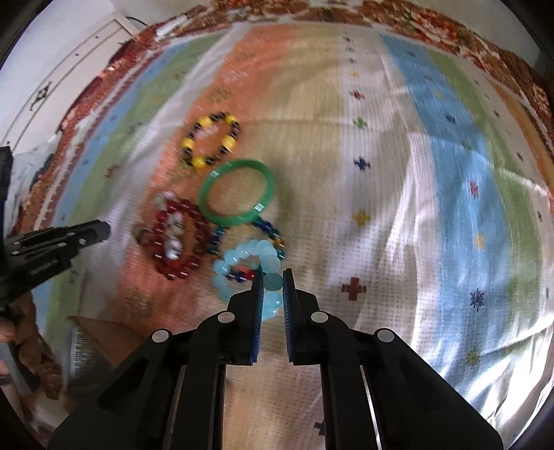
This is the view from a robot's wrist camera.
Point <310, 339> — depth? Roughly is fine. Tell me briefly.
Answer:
The z-distance from the camera to point <310, 339> is 7 cm.
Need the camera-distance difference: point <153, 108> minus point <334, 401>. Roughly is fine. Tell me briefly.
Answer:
How much farther point <153, 108> is than point <334, 401> from the camera: 24 cm.
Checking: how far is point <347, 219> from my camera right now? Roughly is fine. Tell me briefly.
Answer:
Relative to the camera, point <347, 219> sits at a depth of 17 cm.
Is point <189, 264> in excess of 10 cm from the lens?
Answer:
yes
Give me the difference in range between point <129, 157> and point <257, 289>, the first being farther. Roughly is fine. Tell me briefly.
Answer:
Compared with point <257, 289>, point <129, 157> is farther from the lens by 14 cm.
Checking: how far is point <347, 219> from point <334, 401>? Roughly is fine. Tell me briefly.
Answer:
Measured in 3D, the distance from point <347, 219> to point <334, 401> is 15 cm.
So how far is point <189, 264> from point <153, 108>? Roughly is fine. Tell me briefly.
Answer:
A straight line from point <189, 264> to point <153, 108> would be 30 cm long.
